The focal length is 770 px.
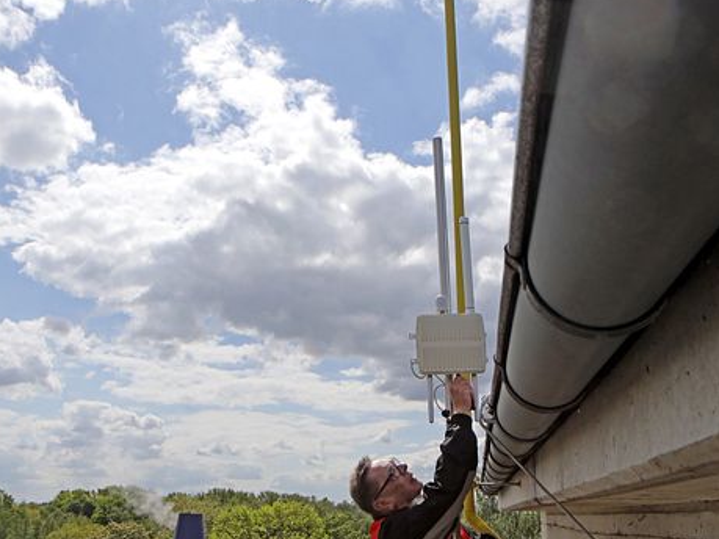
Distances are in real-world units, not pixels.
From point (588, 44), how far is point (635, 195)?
0.25 m

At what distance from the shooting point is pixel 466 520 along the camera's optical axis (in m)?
5.29

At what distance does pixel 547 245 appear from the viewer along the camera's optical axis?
1.26 meters

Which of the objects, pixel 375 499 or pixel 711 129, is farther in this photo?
pixel 375 499

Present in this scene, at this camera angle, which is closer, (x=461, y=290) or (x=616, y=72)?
(x=616, y=72)

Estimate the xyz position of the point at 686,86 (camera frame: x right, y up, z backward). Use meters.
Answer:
(0.34, 0.19, -0.83)

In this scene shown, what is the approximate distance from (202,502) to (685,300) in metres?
68.3

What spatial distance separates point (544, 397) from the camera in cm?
226

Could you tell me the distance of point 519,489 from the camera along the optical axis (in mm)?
5370

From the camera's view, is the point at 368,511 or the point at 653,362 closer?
the point at 653,362

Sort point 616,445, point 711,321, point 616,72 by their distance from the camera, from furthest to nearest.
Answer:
point 616,445 > point 711,321 > point 616,72

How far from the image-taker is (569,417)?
279 cm

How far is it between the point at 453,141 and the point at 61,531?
5663cm

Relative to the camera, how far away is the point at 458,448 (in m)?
3.14

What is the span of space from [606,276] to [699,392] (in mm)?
307

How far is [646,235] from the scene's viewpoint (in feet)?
3.67

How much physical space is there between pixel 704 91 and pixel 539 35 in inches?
7.2

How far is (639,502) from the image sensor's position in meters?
2.91

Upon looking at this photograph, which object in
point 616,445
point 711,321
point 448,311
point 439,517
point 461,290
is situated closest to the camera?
point 711,321

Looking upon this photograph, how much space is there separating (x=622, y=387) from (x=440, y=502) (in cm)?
136

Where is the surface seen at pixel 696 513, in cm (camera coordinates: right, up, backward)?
(120, -88, -287)

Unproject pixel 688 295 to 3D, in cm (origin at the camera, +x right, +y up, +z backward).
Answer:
(60, -5, -146)

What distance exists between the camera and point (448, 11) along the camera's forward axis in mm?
5452
